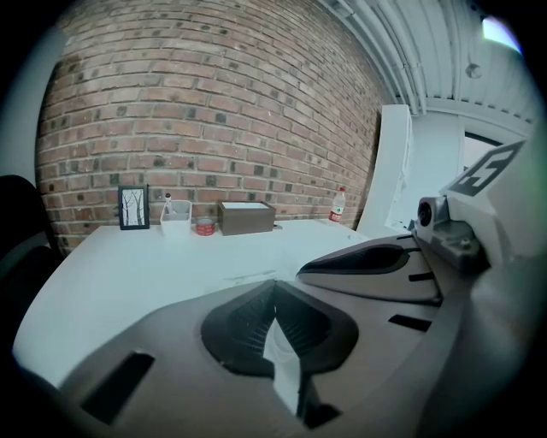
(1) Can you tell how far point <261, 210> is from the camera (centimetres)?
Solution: 46.0
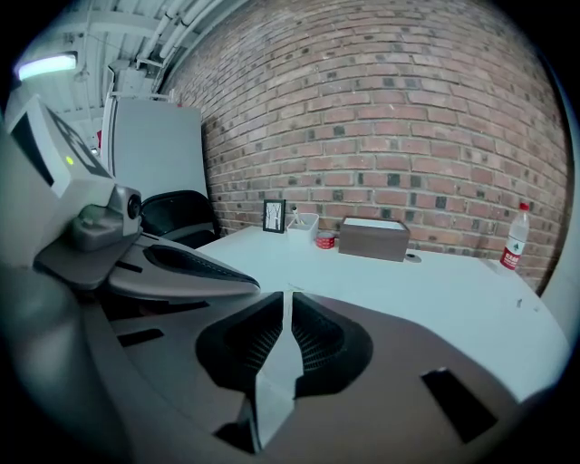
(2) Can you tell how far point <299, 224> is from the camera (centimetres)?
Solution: 52.7
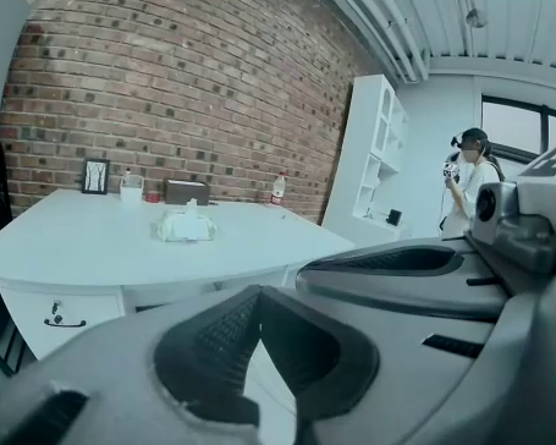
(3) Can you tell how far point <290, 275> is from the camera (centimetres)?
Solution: 68.0
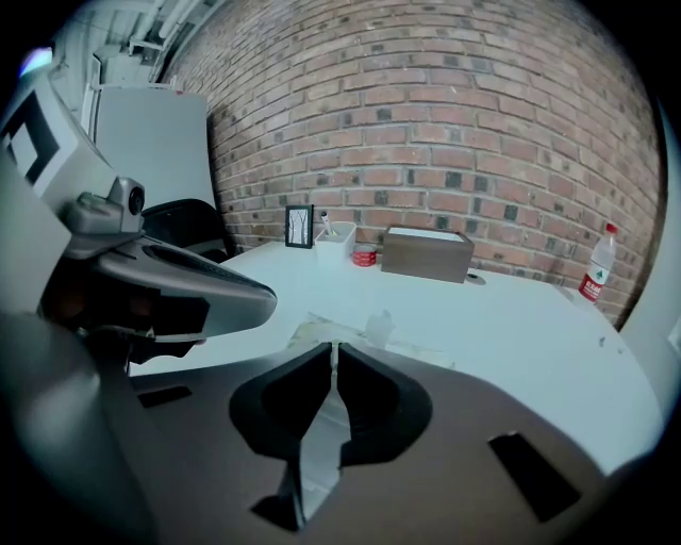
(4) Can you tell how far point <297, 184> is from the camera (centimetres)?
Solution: 50.7
